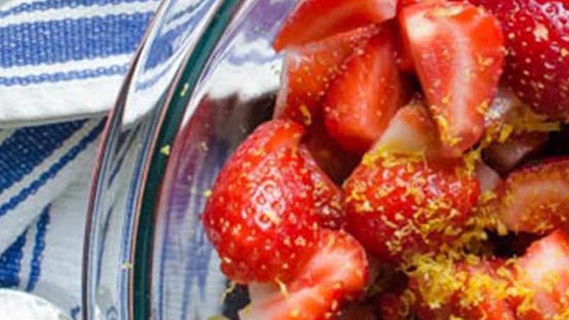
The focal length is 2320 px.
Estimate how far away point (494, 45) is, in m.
0.476
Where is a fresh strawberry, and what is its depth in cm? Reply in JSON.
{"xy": [262, 206], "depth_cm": 47.6}
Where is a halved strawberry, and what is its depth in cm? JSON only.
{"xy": [456, 65], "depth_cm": 47.7}
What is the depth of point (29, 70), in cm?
57.0
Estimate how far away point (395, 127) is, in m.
0.487
